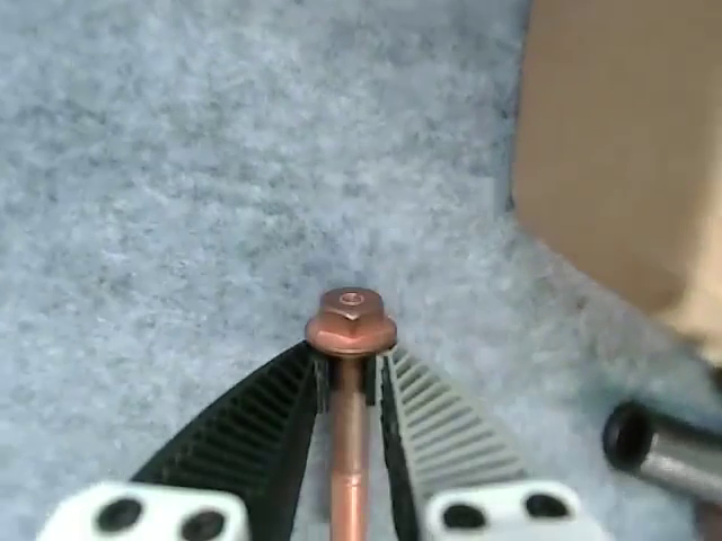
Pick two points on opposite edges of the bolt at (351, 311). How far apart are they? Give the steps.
Real span ≈ 1.6 cm
Edges: (351, 287), (351, 356)
Apparent span = 356 - 287 = 69 px
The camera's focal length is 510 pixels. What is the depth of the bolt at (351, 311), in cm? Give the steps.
Distance = focal length * real span / apparent span = 510 * 1.6 / 69 = 11.8 cm
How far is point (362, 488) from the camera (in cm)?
13.0
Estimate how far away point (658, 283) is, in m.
0.054
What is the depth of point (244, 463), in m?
0.085
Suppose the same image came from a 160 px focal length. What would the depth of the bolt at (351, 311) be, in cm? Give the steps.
Distance = focal length * real span / apparent span = 160 * 1.6 / 69 = 3.7 cm
